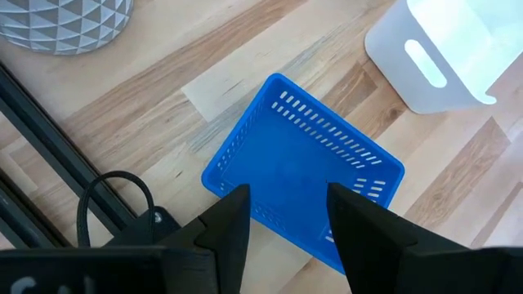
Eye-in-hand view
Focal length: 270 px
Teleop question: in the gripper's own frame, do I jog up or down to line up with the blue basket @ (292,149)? It's down in the gripper's frame.
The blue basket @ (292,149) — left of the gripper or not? no
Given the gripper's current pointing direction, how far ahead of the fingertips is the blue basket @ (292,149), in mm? Looks like 167 millimeters.
